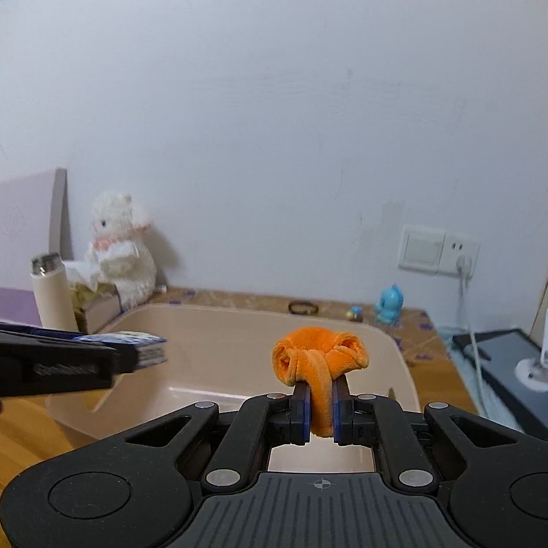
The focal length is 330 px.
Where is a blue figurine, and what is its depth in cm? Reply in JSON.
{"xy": [390, 302], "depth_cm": 61.8}
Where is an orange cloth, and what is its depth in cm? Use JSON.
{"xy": [334, 352], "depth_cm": 14.1}
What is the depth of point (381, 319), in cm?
64.5
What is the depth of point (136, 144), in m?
0.553
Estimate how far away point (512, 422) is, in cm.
48.6
